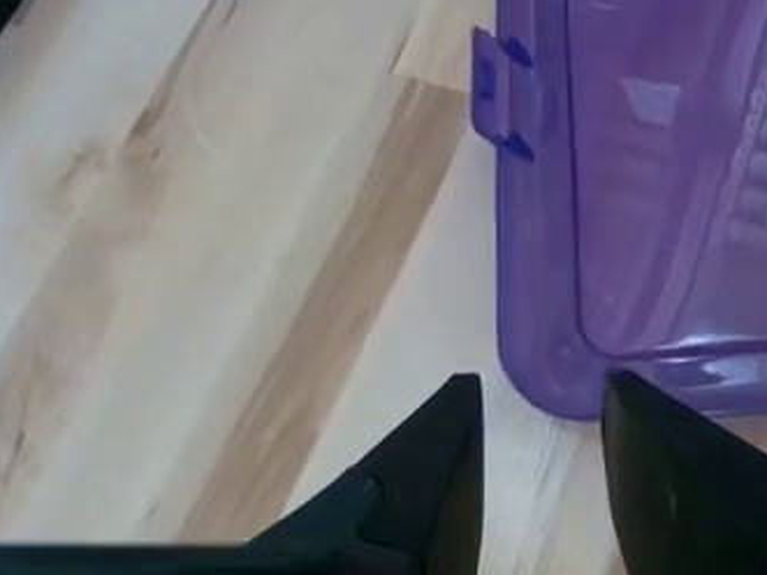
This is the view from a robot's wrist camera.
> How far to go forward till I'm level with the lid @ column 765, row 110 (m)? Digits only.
0.145
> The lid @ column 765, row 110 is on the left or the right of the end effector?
right
